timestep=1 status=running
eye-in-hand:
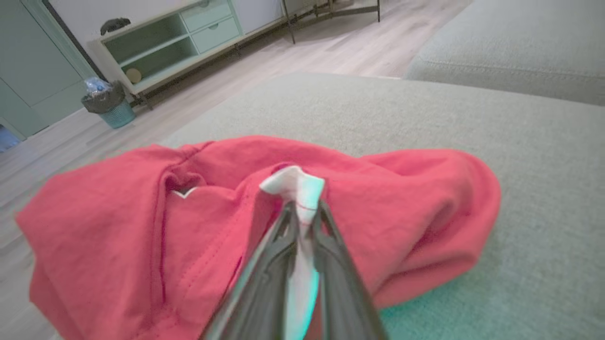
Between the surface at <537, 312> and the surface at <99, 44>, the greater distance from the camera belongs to the surface at <99, 44>.
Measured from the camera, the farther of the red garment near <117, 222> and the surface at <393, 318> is the surface at <393, 318>.
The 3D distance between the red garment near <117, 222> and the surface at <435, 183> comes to 14.0 cm.
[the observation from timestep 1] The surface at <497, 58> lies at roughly 35.3 cm from the camera.
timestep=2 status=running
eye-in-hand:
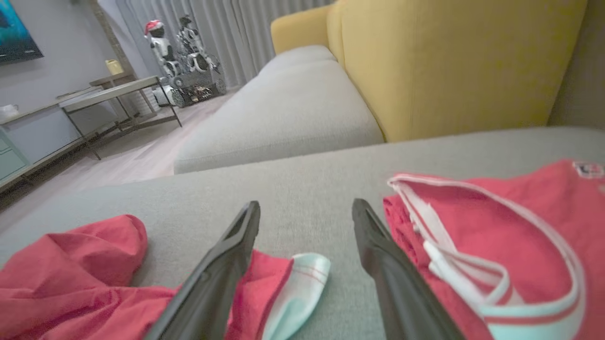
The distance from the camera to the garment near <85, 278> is 18.0 cm.
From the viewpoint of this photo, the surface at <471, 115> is 44.1 cm away.
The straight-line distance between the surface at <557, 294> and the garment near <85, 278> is 31.6 cm.
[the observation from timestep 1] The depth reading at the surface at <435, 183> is 10.7 cm.
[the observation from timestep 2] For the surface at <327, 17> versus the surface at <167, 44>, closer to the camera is the surface at <327, 17>.
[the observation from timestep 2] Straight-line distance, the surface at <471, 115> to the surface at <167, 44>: 387.0 cm.
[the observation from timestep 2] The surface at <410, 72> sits 43.2 cm from the camera.
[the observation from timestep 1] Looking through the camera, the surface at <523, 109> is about 20.8 cm away.
